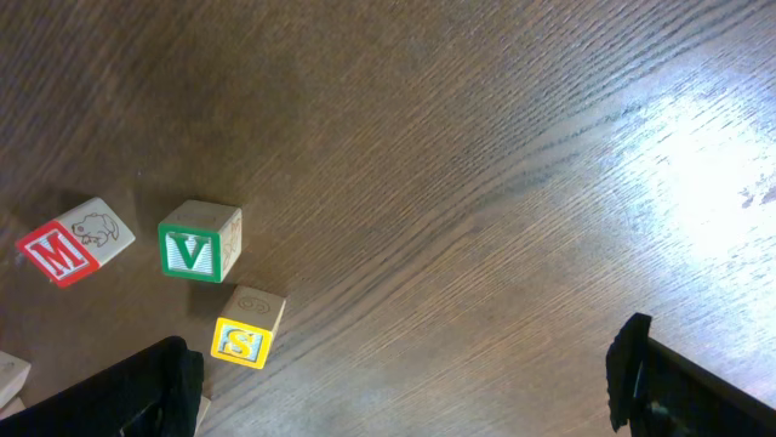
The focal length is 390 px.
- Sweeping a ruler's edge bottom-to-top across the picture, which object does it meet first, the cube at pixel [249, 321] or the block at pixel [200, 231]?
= the cube
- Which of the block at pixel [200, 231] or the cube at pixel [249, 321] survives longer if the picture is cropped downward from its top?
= the cube
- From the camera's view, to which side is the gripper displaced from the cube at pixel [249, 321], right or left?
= right
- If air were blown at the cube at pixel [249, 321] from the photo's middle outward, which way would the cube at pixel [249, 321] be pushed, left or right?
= left
